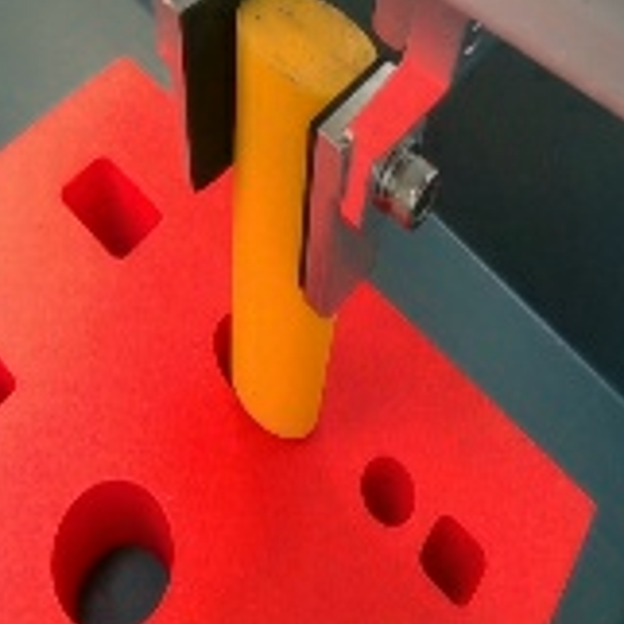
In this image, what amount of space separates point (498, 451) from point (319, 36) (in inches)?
5.17

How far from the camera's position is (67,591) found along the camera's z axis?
0.189 m

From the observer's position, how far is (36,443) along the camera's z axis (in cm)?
18.2

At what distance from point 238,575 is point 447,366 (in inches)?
3.76

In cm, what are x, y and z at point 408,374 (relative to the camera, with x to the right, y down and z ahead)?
(3.4, 1.7, 22.1)

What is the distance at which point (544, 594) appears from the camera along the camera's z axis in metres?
0.196

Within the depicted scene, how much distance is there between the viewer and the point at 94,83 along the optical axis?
25.2 cm

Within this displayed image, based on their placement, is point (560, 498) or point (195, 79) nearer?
point (195, 79)

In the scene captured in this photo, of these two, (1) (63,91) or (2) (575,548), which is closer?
(2) (575,548)

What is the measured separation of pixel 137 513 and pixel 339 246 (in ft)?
0.374

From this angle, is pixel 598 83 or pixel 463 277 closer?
pixel 598 83

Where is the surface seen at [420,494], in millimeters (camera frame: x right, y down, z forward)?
(35, 45, 202)

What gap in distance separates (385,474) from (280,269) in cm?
8.2

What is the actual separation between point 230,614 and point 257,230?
8.5 centimetres

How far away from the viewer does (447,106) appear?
302 mm

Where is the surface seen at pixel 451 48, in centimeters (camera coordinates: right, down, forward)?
(2.1, -3.0, 9.6)

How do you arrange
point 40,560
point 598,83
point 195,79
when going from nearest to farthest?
point 598,83
point 195,79
point 40,560

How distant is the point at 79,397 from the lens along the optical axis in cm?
19.2

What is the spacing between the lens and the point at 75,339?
200 millimetres

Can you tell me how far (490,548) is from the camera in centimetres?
19.9

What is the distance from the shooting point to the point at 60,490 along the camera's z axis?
0.178m

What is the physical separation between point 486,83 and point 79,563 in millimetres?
232

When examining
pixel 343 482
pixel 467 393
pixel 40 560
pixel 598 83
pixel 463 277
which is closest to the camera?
pixel 598 83
